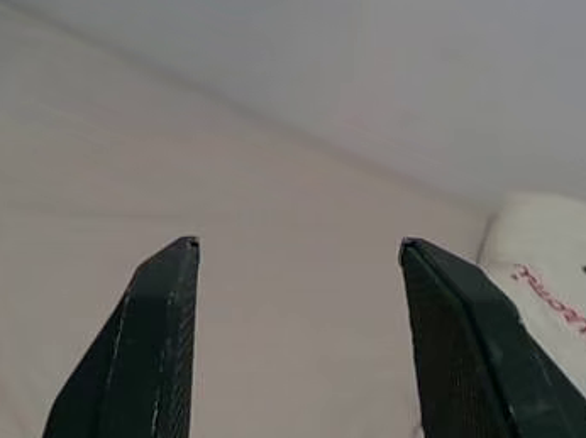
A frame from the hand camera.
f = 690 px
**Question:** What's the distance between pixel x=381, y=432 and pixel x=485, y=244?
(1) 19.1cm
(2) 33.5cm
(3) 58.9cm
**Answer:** (2)

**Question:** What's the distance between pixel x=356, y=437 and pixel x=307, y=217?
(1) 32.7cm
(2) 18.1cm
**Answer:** (1)

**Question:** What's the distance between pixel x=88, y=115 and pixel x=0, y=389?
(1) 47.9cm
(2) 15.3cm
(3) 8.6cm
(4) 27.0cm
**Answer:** (1)

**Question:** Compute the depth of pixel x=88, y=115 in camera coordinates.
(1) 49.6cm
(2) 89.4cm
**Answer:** (2)

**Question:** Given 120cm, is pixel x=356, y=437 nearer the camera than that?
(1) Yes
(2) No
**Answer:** (1)

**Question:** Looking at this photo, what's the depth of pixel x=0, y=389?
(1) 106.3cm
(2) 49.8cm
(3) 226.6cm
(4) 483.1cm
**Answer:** (2)

